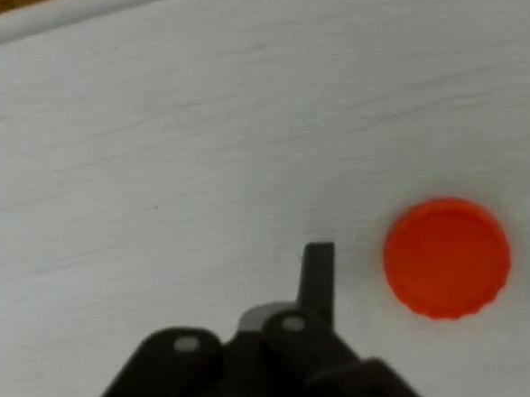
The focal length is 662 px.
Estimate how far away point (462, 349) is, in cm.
18.3
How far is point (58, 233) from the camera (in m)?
0.17
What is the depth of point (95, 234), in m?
0.17
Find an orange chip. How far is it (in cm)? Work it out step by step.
Position in the image: (446, 258)
Edges: (388, 285), (505, 230)
Apparent size = √((505 - 388)² + (285 - 230)²) = 129 px
Physical size ≈ 3.3 cm
Depth = focal length × physical size / apparent size = 662 × 3.3 / 129 = 16.9 cm
